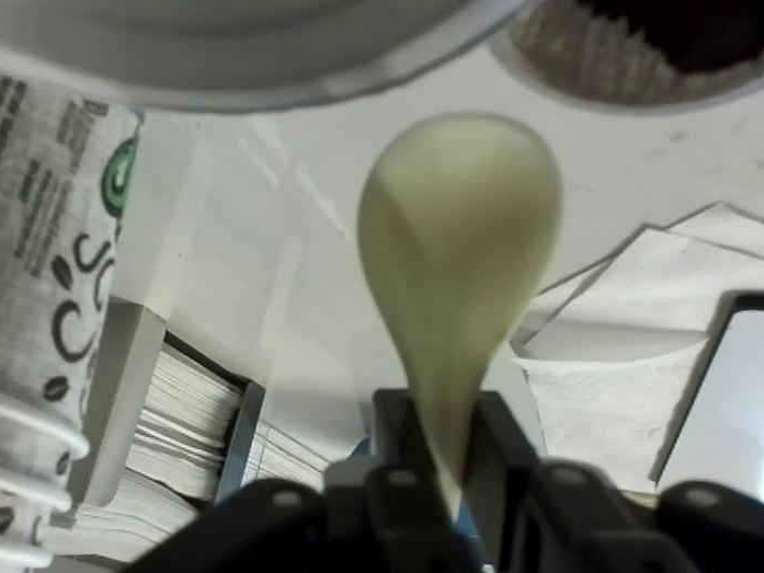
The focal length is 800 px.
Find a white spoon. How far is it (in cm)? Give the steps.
Pixel: (459, 213)
Edges: (362, 272), (514, 329)
Size in pixels = sqrt((514 - 362)^2 + (329 - 272)^2) = 162 px
Physical size ≈ 3.2 cm
Depth = focal length * physical size / size in pixels = 800 * 3.2 / 162 = 15.8 cm
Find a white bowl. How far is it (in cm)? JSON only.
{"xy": [240, 50], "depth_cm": 13.5}
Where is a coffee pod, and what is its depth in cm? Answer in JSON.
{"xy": [635, 50], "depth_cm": 12.5}
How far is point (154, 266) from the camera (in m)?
0.377
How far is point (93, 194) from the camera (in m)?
0.178
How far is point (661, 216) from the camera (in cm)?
23.8
